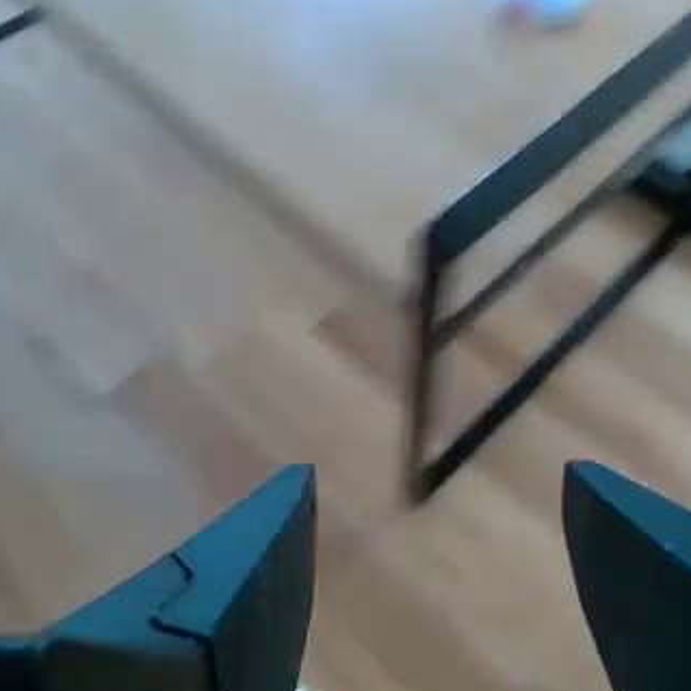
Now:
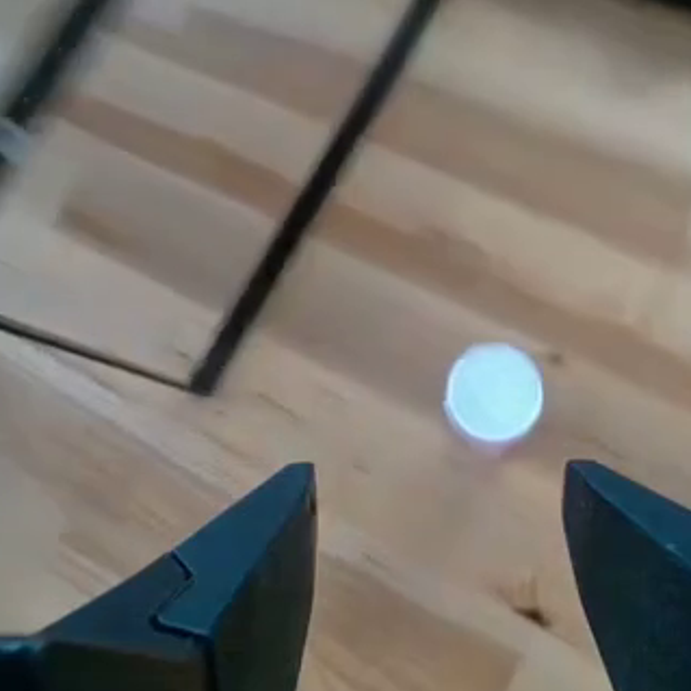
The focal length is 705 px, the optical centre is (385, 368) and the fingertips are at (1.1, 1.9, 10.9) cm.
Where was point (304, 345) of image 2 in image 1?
[511, 489]
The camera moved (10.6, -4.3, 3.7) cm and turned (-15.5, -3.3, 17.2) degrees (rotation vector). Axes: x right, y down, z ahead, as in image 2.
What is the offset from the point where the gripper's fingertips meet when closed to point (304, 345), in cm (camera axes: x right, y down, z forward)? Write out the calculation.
Same point in image 1: (511, 489)
Lens distortion: small
With the camera's turn undone = (511, 489) rotated by (15.5, 3.3, -17.2) degrees = (555, 251)
Shift in x = 555 − 304 = 251 px
Pixels from centre = 555 − 385 = 170 px
Depth = (focal length × move right − pixels from centre × move ahead) ÷ shift = (705 × 10.6 − 170 × 3.7) ÷ 251 = (7473 − 629) ÷ 251 = 6844 ÷ 251 = 27.3 cm
Right of the camera = (x − centre x) × depth ÷ focal length = (304 − 385) × 27.3 ÷ 705 = -3.1 cm
Down from the camera = (y − centre y) × depth ÷ focal length = (345 − 368) × 27.3 ÷ 705 = -0.9 cm
Offset = (right, down, depth) − fingertips = (-3.1, -0.9, 27.3) − (1.1, 1.9, 10.9) = (-4.2, -2.8, 16.4) cm
Between the fingers? no
